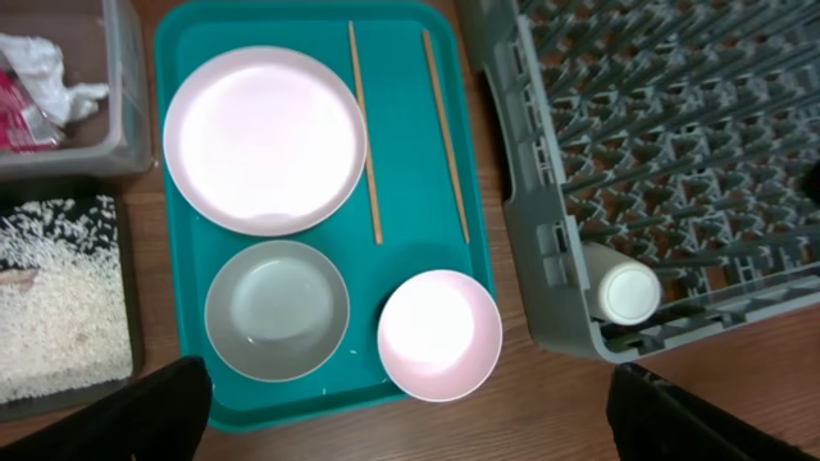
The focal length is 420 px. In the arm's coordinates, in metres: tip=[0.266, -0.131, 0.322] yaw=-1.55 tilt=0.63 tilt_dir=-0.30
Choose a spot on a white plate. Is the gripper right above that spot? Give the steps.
White plate: at (265, 133)
Where the gripper would land: (335, 310)
Gap right in the picture ≈ -0.073 m
Gap up in the picture ≈ 0.171 m
Picture right, in the arm's axes = (cos(yaw), sin(yaw)) = (cos(-1.55), sin(-1.55)) = (0.021, -1.000)
Picture up, in the arm's axes = (-sin(yaw), cos(yaw)) = (1.000, 0.021)
Move = gap right * picture right + gap up * picture up = -0.073 * (0.021, -1.000) + 0.171 * (1.000, 0.021) = (0.169, 0.077) m
Goal = tip + move = (0.266, -0.131) + (0.169, 0.077) = (0.435, -0.054) m
Distance to move = sqrt(0.169^2 + 0.077^2) = 0.186 m
Lined up (within 0.02 m)? 0.186 >= 0.02, so no
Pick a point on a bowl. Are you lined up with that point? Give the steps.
Bowl: at (277, 302)
Where the gripper would land: (335, 310)
Gap right in the picture ≈ -0.053 m
Gap up in the picture ≈ 0.005 m
Picture right, in the arm's axes = (cos(yaw), sin(yaw)) = (cos(-1.55), sin(-1.55)) = (0.021, -1.000)
Picture up, in the arm's axes = (-sin(yaw), cos(yaw)) = (1.000, 0.021)
Move = gap right * picture right + gap up * picture up = -0.053 * (0.021, -1.000) + 0.005 * (1.000, 0.021) = (0.004, 0.053) m
Goal = tip + move = (0.266, -0.131) + (0.004, 0.053) = (0.270, -0.078) m
Distance to move = sqrt(0.004^2 + 0.053^2) = 0.053 m
Lined up (within 0.02 m)? 0.053 >= 0.02, so no
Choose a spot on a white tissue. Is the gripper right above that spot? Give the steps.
White tissue: at (67, 104)
Where the gripper would land: (335, 310)
Gap right in the picture ≈ -0.233 m
Gap up in the picture ≈ 0.172 m
Picture right, in the arm's axes = (cos(yaw), sin(yaw)) = (cos(-1.55), sin(-1.55)) = (0.021, -1.000)
Picture up, in the arm's axes = (-sin(yaw), cos(yaw)) = (1.000, 0.021)
Move = gap right * picture right + gap up * picture up = -0.233 * (0.021, -1.000) + 0.172 * (1.000, 0.021) = (0.167, 0.237) m
Goal = tip + move = (0.266, -0.131) + (0.167, 0.237) = (0.433, 0.106) m
Distance to move = sqrt(0.167^2 + 0.237^2) = 0.290 m
Lined up (within 0.02 m)? 0.290 >= 0.02, so no
